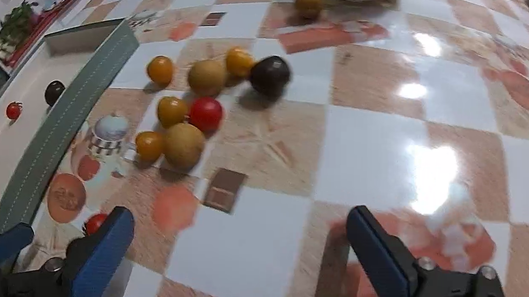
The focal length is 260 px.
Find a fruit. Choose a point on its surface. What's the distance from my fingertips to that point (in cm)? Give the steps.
Where the fingertips would meet: pixel (241, 208), depth ≈ 12.9 cm
Fruit: pixel (171, 109), depth ≈ 16.3 cm
Forward = object depth - fingertip depth = 16.3 - 12.9 = 3.4 cm
Right of the fingertips ≈ -4.5 cm
Down from the fingertips ≈ -5.4 cm
Distance = sqrt(forward^2 + right^2 + down^2) = sqrt(3.4^2 + (-4.5)^2 + (-5.4)^2) = 7.8 cm
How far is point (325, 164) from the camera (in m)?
0.14
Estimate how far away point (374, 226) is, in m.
0.09
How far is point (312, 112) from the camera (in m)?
0.16
